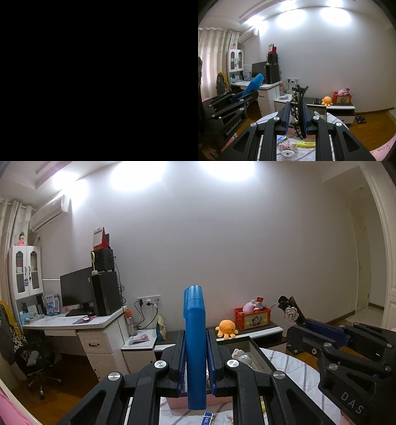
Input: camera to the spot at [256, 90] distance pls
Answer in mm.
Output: 149
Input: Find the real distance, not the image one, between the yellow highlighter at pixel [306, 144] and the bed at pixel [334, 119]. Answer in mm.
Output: 252
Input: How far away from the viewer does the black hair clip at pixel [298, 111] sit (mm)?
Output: 102
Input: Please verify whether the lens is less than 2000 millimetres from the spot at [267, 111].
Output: Yes
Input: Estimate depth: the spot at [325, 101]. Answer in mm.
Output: 1151
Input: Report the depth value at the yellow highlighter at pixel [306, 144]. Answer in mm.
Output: 240
